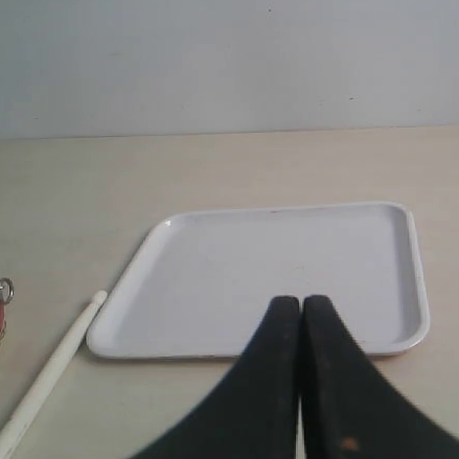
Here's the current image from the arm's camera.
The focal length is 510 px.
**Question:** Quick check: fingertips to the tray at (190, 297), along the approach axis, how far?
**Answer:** 11.0 in.

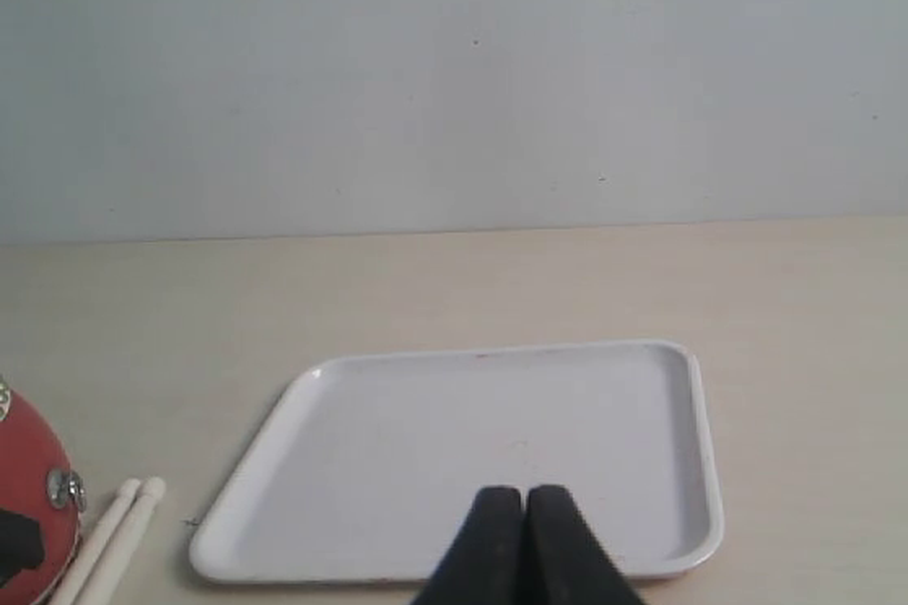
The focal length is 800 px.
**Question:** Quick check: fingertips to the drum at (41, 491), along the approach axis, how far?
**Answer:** 9.6 in.

